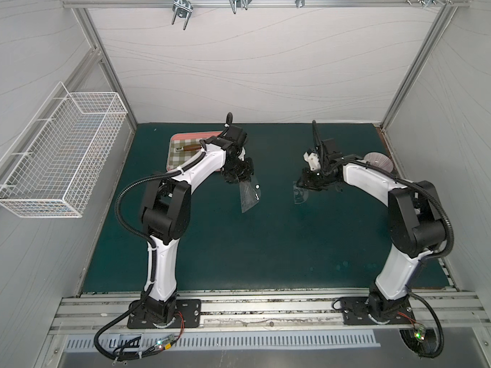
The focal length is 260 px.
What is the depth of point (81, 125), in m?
0.799
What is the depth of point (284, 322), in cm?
74.1
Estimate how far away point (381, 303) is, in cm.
66.5
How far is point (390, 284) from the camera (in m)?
0.625
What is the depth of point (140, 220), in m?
0.556
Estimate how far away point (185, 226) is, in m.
0.574
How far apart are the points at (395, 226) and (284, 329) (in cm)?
44.6
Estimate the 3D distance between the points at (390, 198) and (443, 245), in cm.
62.3
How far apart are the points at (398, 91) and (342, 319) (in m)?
0.903
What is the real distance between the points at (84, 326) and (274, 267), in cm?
56.2
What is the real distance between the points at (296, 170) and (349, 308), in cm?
42.4
